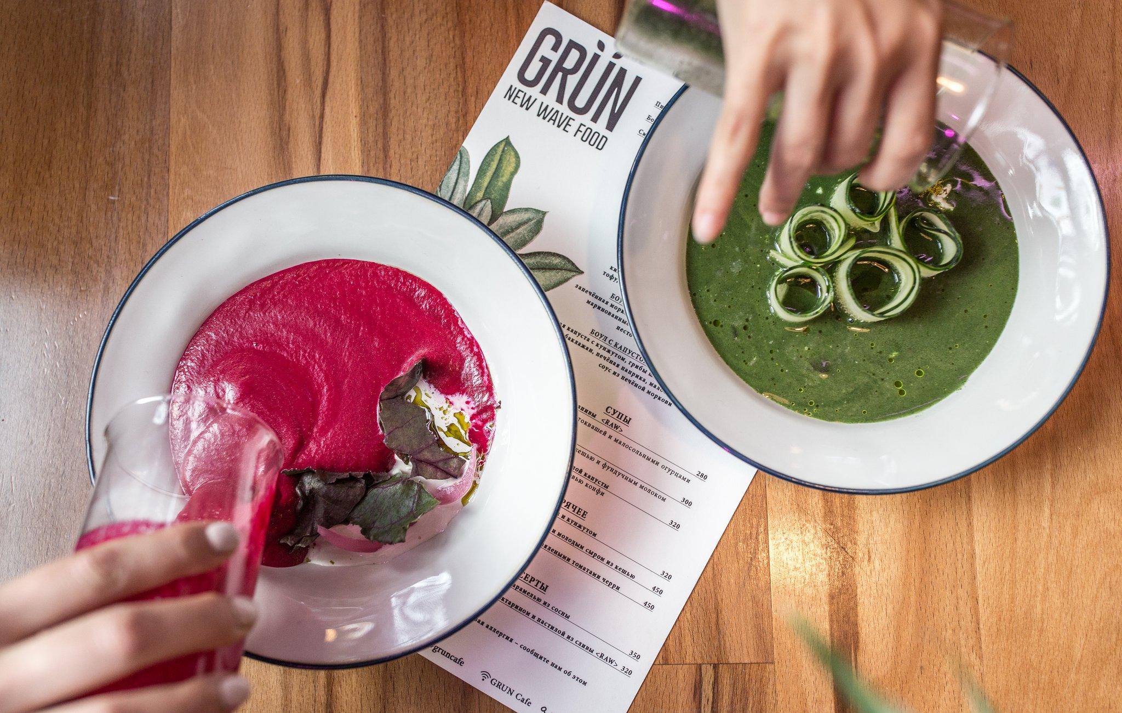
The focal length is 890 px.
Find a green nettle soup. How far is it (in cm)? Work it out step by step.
Pixel: (856, 291)
Edges: (699, 318), (1015, 266)
Span in the image = sqrt((1015 - 699)**2 + (318 - 266)**2) = 320 px
Physical span ~ 16.3 cm
Depth = focal length * physical span / span in the image = 890 * 16.3 / 320 = 45.3 cm
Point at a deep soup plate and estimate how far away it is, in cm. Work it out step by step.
Pixel: (507, 348)
Edges: (251, 193), (484, 607)
Span in the image = sqrt((484 - 251)**2 + (607 - 193)**2) = 475 px
Physical span ~ 22.8 cm
Depth = focal length * physical span / span in the image = 890 * 22.8 / 475 = 42.7 cm
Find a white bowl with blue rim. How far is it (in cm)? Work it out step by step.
Pixel: (956, 418)
Edges: (633, 327), (1104, 293)
Span in the image = sqrt((1104 - 633)**2 + (327 - 293)**2) = 472 px
Physical span ~ 23.3 cm
Depth = focal length * physical span / span in the image = 890 * 23.3 / 472 = 43.9 cm
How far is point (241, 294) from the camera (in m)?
0.443
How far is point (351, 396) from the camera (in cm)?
44.3
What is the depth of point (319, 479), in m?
0.427
